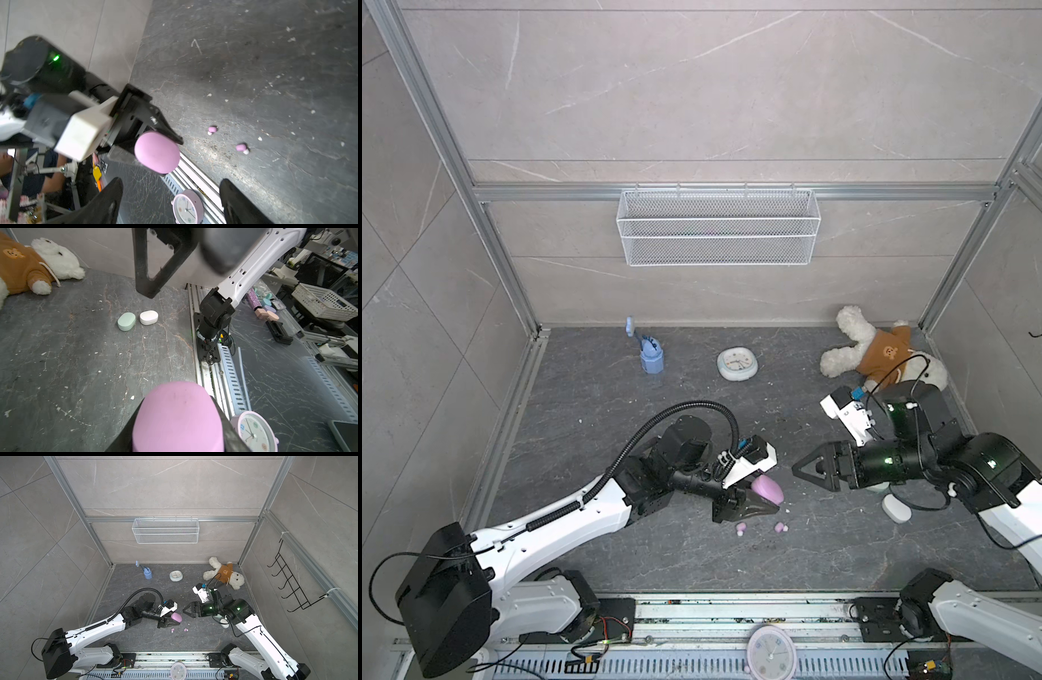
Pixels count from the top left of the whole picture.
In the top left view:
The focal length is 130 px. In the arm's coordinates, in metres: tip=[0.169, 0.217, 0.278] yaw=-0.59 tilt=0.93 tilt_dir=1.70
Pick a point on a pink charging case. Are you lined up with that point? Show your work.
Pink charging case: pixel (157, 152)
Going straight down, the gripper lands at: (244, 151)
Offset right in the image ~ -0.048 m
Offset up in the image ~ 0.016 m
Image right, in the arm's axes = (cos(yaw), sin(yaw)) = (cos(-0.59), sin(-0.59)) = (0.831, -0.556)
Image up, in the arm's axes = (-sin(yaw), cos(yaw)) = (0.556, 0.831)
Move = offset right * image right + offset up * image up = -0.048 * (0.831, -0.556) + 0.016 * (0.556, 0.831) = (-0.031, 0.040) m
Goal = tip + move = (0.169, 0.217) + (-0.031, 0.040) = (0.138, 0.257) m
Length of the move = sqrt((-0.031)**2 + 0.040**2) = 0.051 m
Lined up (within 0.02 m)? 0.051 >= 0.02, so no
